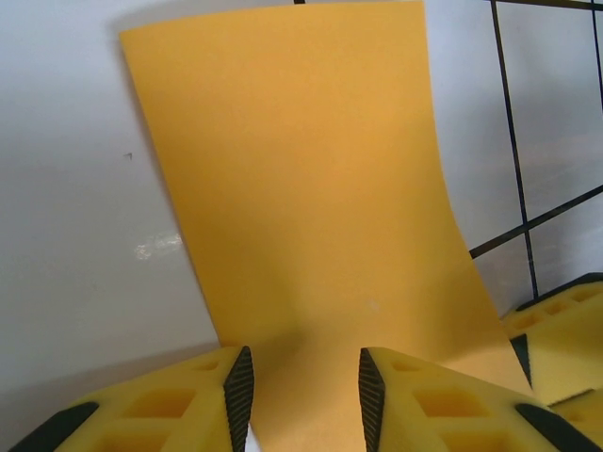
the spot at column 395, row 312 distance from viewpoint = 12.3 centimeters.
depth of the white worktop at column 76, row 188 = 7.6 centimeters.
the spot at column 247, row 286 depth estimate = 9.6 centimeters.
extra camera distance the spot at column 336, row 216 compared to the spot at column 186, row 30 = 2.3 centimeters.
camera depth of the spot at column 353, row 206 = 11.4 centimeters.
depth at the spot at column 131, row 438 = 5.8 centimeters.
